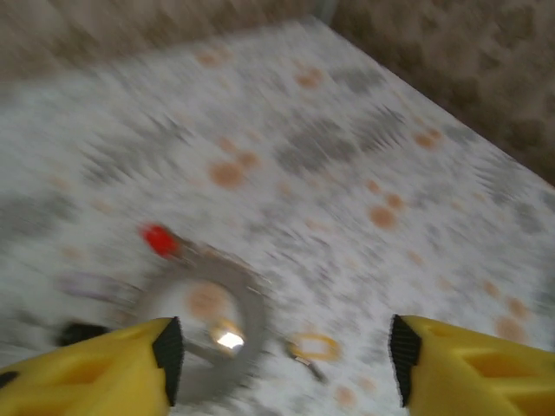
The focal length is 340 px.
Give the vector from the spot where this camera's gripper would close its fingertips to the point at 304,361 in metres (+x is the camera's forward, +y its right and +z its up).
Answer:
(0.236, 0.022, -0.116)

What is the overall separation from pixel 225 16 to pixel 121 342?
717 mm

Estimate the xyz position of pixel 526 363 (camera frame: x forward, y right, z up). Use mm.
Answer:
(65, 48, -30)

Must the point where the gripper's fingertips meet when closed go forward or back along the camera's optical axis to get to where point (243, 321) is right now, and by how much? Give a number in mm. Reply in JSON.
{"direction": "forward", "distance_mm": 246}

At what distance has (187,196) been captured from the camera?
0.41 m

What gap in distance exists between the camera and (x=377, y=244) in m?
0.44

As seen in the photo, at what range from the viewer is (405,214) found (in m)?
0.48

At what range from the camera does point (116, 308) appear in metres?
0.32

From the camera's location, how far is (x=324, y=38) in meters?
0.74

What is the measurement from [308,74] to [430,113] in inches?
9.84

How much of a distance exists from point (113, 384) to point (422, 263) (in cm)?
43.2

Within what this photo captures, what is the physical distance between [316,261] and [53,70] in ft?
1.58

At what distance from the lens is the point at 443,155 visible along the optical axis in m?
0.58

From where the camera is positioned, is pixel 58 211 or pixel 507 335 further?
pixel 507 335

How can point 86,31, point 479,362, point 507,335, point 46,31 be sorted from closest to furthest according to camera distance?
point 479,362
point 507,335
point 46,31
point 86,31

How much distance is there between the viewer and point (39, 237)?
1.122 feet

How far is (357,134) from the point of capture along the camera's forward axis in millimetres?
564

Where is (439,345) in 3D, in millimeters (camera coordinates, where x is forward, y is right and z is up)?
(71, 34, -29)

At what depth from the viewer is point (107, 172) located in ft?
1.34

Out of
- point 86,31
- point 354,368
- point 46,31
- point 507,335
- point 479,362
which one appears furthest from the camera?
point 86,31

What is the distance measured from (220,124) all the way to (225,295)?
0.27 meters

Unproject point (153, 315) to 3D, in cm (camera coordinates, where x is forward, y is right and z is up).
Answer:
(32.4, -12.2, -10.3)

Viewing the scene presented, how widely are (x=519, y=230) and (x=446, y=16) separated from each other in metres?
0.43

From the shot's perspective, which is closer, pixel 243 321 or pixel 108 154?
pixel 243 321

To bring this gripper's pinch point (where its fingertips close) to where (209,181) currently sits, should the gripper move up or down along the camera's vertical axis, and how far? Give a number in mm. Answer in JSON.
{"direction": "up", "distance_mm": 69}

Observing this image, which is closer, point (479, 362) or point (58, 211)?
point (479, 362)

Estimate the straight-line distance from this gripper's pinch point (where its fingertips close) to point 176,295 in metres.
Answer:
0.27
